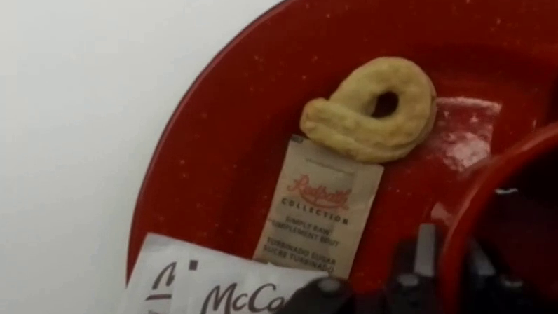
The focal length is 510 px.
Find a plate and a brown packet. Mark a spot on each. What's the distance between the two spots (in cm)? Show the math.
Plate: at (493, 17), depth ~ 20.8 cm
Brown packet: at (328, 185), depth ~ 22.2 cm
Offset in the image plane ~ 9.5 cm
Depth offset = 22.2 - 20.8 = 1.4 cm
Straight-line distance = sqrt(offset in the image plane**2 + depth offset**2) = sqrt(9.5**2 + 1.4**2) = 9.6 cm
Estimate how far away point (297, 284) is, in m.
0.22
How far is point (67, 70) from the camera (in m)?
0.24
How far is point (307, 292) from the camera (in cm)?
12.2
